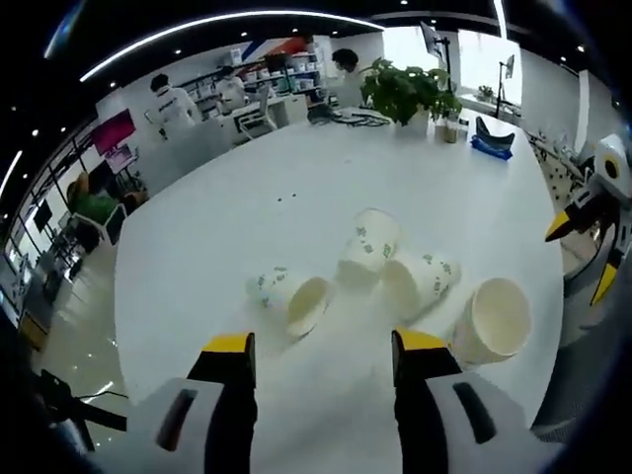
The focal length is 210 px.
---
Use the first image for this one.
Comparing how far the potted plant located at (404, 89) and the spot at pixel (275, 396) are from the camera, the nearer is the spot at pixel (275, 396).
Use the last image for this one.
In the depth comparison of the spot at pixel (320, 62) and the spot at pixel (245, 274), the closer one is the spot at pixel (245, 274).
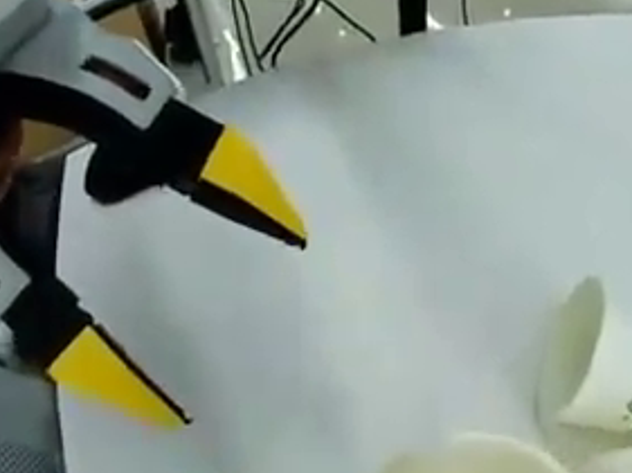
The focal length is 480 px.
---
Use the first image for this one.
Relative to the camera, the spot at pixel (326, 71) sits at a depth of 13.8 feet.
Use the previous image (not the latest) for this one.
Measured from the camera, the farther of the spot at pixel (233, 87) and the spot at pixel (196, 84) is the spot at pixel (196, 84).
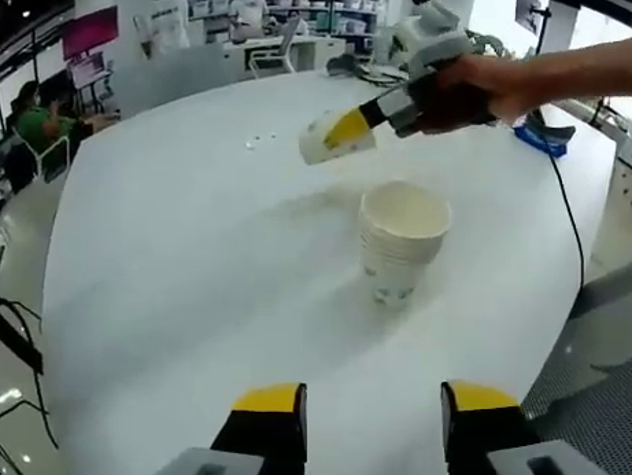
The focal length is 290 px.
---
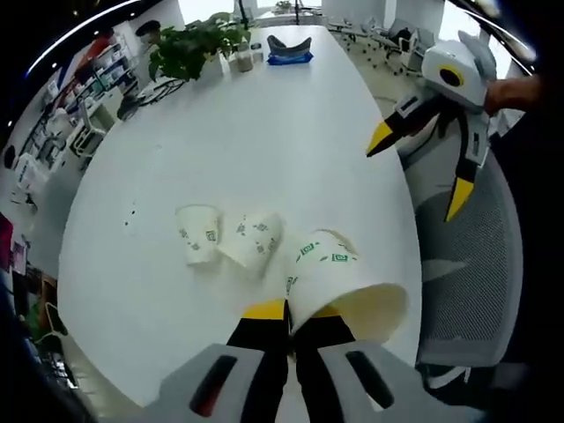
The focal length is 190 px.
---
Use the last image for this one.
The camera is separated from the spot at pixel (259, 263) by 0.7 feet.
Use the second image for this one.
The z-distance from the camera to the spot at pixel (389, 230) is 1.0 feet.
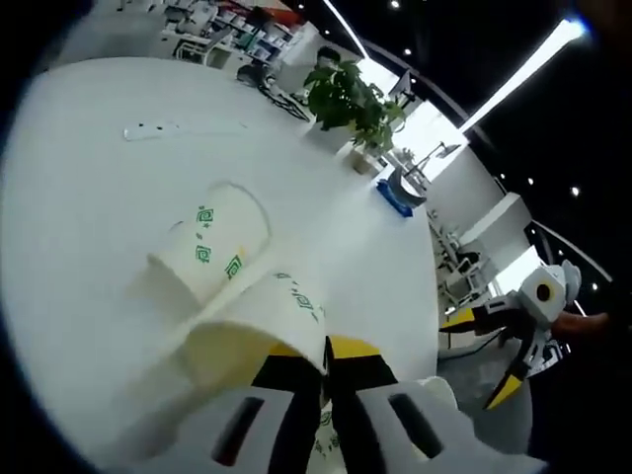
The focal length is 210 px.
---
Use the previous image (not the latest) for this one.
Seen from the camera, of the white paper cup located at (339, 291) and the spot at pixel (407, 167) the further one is the spot at pixel (407, 167).
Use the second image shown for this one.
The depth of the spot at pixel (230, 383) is 0.8 feet.
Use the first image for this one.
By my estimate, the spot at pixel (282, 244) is 1.2 feet from the camera.
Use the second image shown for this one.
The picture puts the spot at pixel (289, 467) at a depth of 0.7 feet.
